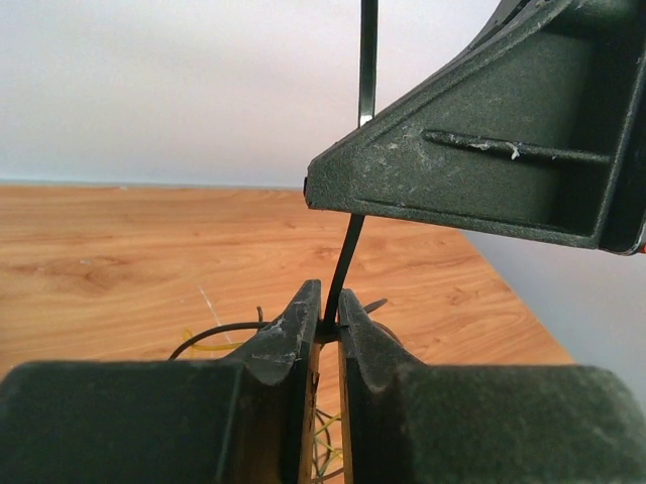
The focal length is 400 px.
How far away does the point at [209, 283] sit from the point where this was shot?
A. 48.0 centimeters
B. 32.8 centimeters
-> A.
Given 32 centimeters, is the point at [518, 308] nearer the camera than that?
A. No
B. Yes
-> A.
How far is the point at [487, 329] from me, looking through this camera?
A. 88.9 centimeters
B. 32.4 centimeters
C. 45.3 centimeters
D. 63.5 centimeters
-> D.
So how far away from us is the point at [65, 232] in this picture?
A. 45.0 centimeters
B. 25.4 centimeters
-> A.
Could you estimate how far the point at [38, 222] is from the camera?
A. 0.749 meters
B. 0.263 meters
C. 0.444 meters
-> C.
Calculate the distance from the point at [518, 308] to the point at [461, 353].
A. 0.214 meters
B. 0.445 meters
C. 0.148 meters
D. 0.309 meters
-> A.
